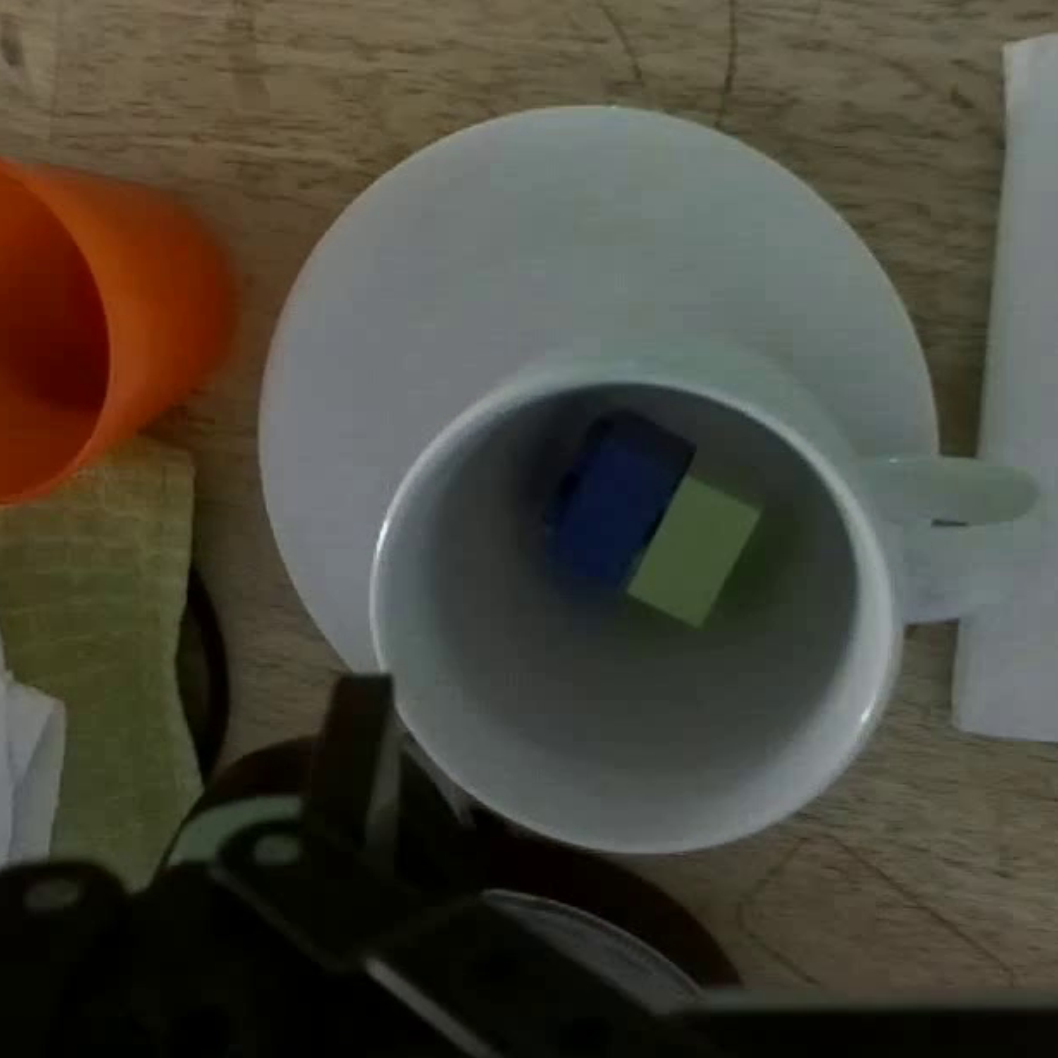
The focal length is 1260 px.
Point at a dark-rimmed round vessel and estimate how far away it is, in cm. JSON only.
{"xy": [654, 916], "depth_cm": 34.9}
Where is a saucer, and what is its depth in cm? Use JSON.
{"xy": [456, 270], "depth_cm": 31.2}
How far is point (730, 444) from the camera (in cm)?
31.0
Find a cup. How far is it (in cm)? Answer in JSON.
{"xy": [630, 702], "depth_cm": 27.6}
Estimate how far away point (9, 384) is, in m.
0.330
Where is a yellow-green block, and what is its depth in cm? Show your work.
Pixel: (692, 551)
Edge pixels: (661, 613), (725, 494)
Size in pixels = √((725 - 661)² + (613 - 494)²) = 135 px
Actual size ≈ 3.1 cm
Depth = focal length · actual size / size in pixels = 1260 · 3.1 / 135 = 28.9 cm
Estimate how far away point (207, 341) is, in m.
0.323
